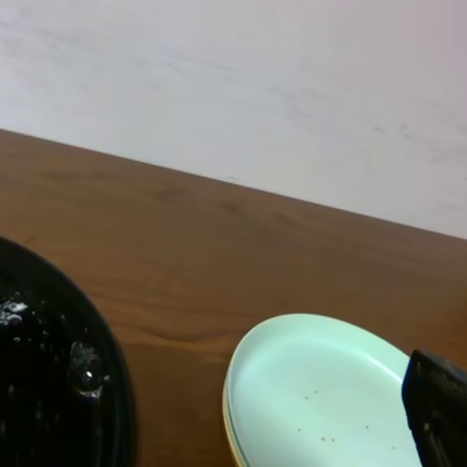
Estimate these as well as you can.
If I wanted my jaws lined up with the plate @ 314,409, how far would I slide sideways? In cm, please. Round it. Tell me briefly.
9 cm to the right.
Does the TCP fall short of the plate @ 314,409 after 8 cm along its heading? Yes or no?
Yes.
how far up or down should you move the gripper, in its own frame, to line up on the plate @ 314,409? In cm, please. Round it. Answer in a sentence.
I'd say 17 cm down.
